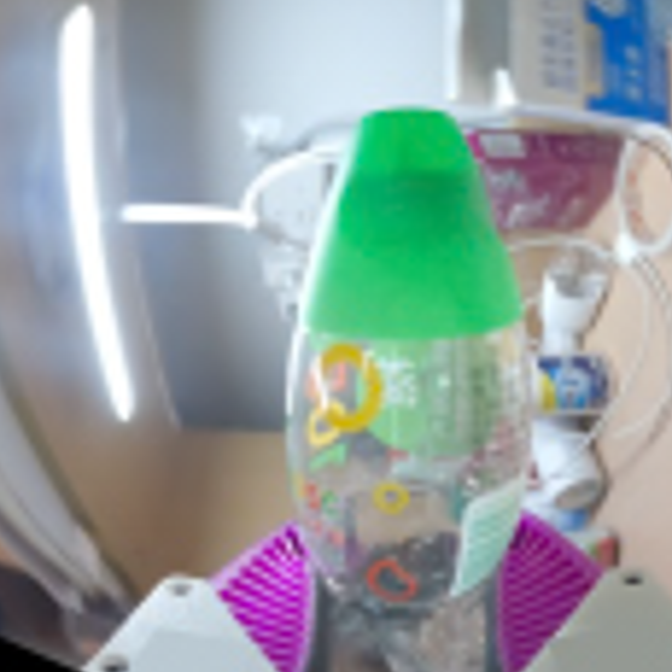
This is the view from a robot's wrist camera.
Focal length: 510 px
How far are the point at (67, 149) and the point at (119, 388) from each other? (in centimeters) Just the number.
21.0
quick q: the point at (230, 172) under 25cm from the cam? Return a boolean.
false
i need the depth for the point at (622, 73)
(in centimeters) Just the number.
27.7
